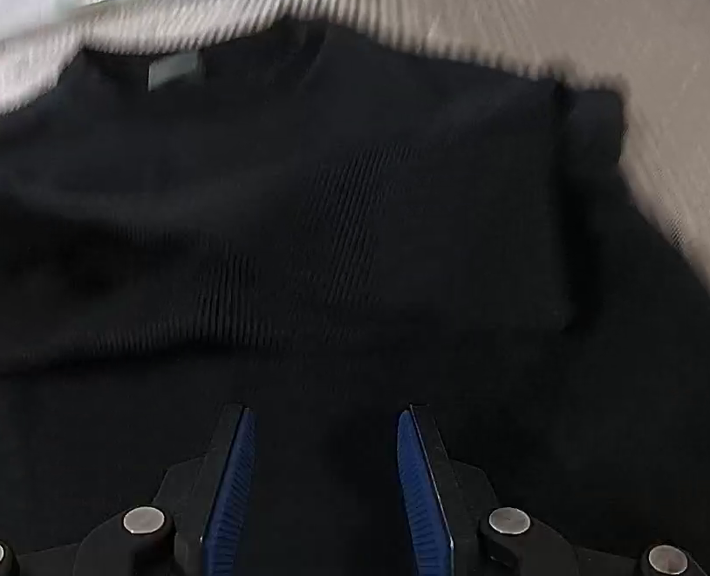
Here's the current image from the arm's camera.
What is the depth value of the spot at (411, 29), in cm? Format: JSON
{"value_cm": 33.6}
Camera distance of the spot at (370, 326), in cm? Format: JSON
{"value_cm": 18.9}
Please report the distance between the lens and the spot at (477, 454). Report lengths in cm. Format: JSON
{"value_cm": 16.0}
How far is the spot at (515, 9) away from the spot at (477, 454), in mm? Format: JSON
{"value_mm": 321}
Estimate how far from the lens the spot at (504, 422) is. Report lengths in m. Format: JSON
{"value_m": 0.165}
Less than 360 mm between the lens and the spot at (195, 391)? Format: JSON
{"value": true}
